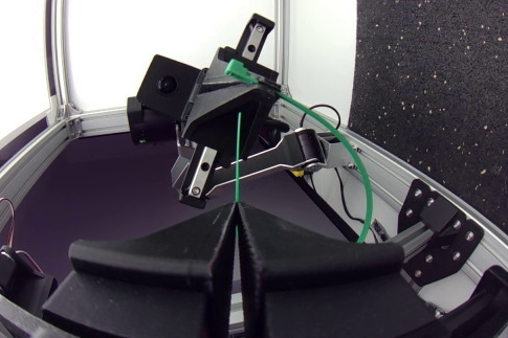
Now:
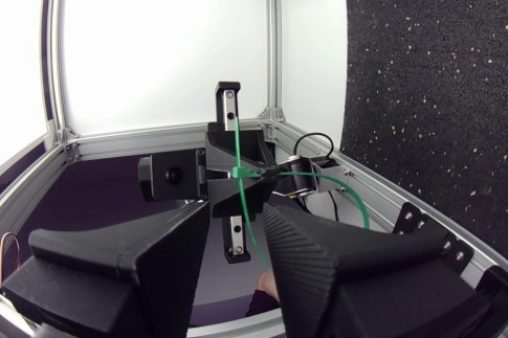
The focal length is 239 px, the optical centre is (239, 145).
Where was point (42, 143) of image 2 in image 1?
[44, 119]
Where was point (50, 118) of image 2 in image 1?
[53, 94]
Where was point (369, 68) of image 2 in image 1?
[378, 43]
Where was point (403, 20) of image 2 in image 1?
out of view
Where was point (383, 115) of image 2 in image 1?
[393, 91]
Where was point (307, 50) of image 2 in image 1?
[315, 27]
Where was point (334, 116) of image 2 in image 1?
[342, 91]
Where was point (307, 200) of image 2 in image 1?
[314, 176]
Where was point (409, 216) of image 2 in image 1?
[418, 193]
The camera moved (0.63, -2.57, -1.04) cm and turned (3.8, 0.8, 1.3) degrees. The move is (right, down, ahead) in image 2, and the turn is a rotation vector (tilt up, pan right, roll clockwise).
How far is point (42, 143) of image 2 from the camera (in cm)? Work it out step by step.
In image 1: (44, 119)
Lens distortion: too large to triangulate
Depth ≈ 55.2 cm
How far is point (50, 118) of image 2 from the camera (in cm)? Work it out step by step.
In image 1: (53, 94)
Lens distortion: too large to triangulate
Depth ≈ 59.7 cm
